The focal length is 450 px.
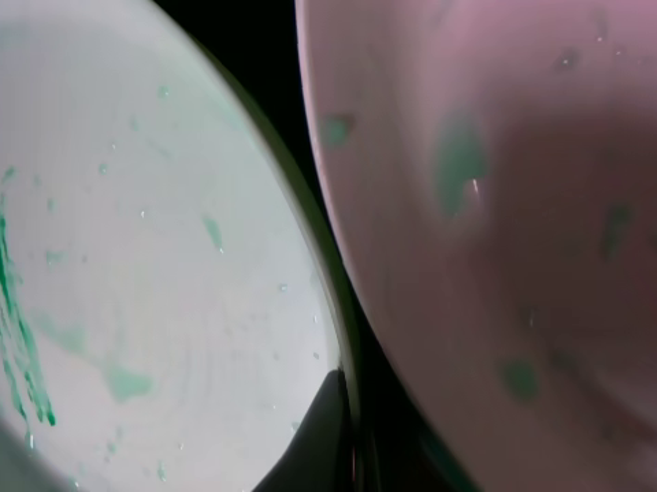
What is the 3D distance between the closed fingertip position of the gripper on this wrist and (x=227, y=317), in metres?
0.03

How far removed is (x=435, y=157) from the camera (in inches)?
2.96

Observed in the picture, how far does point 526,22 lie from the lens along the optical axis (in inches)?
2.57

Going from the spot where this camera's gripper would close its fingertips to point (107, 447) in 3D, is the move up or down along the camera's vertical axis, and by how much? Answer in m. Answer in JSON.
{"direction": "down", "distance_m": 0.029}

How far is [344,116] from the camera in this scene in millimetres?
80

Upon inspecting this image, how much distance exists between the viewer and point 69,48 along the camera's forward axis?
10.3cm

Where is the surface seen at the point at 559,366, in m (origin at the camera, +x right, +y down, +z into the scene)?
(0.039, 0.020, 0.073)

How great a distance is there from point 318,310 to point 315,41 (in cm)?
5.1

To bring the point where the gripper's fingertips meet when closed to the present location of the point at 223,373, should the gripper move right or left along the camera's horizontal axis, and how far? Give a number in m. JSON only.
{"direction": "left", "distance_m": 0.030}

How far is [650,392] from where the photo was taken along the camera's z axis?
0.224ft

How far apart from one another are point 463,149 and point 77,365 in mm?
129

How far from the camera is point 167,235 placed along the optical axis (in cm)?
10.6

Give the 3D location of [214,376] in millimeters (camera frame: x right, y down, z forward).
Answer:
(-28, 33, 112)

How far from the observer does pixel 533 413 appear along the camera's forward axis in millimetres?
75

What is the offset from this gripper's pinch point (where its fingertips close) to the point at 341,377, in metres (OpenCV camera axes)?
(-0.002, -0.009, -0.008)

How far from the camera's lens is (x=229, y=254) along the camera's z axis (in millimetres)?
99

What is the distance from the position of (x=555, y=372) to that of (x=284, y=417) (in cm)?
6.2

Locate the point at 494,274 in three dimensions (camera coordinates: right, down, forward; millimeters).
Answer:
(28, 5, 74)

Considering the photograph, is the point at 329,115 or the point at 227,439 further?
the point at 227,439

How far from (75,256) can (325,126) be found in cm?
8.3

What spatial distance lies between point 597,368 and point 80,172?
12.1cm

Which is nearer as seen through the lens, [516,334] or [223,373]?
[516,334]

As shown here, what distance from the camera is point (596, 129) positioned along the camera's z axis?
6.3cm

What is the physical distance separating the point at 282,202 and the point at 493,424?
57 millimetres

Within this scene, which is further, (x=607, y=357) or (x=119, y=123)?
(x=119, y=123)
